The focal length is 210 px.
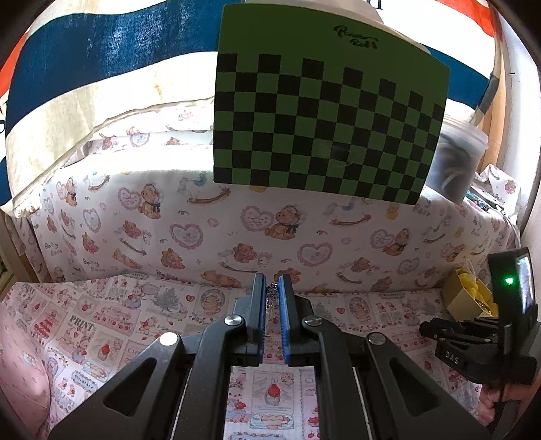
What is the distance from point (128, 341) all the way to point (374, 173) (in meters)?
0.275

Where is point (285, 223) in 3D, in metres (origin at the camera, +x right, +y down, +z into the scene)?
(0.015, -0.002, 0.189)

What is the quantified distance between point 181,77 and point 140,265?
0.708 ft

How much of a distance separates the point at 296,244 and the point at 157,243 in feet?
0.486

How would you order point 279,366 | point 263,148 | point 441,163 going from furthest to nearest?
point 441,163 > point 279,366 > point 263,148

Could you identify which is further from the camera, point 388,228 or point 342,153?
point 388,228

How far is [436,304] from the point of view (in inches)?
8.73

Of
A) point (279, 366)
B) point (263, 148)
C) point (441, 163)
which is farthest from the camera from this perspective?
point (441, 163)

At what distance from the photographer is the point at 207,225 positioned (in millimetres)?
190

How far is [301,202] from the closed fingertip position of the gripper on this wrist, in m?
0.077

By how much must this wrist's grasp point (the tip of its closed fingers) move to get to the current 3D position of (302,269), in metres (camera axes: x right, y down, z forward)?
(0.037, 0.013, 0.092)

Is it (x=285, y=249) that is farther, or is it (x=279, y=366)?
(x=285, y=249)

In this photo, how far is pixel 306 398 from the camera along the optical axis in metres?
0.132

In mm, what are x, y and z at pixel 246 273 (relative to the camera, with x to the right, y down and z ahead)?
(-25, 52, 224)

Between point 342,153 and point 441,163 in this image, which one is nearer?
point 342,153

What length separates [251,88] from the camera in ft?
0.349

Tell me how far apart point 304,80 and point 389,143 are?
74 millimetres

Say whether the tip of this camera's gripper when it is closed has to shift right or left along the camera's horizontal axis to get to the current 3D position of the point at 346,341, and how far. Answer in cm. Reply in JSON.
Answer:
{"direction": "right", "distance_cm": 2.8}

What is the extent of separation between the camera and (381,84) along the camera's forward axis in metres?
0.098

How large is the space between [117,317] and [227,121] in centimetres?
23.4

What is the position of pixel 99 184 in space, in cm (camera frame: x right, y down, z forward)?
(-18.0, -4.4, 16.4)

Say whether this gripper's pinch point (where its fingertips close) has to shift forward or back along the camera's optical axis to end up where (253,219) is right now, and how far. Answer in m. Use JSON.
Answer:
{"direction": "forward", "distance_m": 0.055}

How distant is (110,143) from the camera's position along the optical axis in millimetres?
238

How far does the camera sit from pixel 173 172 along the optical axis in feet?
0.540

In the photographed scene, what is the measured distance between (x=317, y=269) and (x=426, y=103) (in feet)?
0.643

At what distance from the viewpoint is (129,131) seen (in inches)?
9.09

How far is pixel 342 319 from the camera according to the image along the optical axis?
0.210 meters
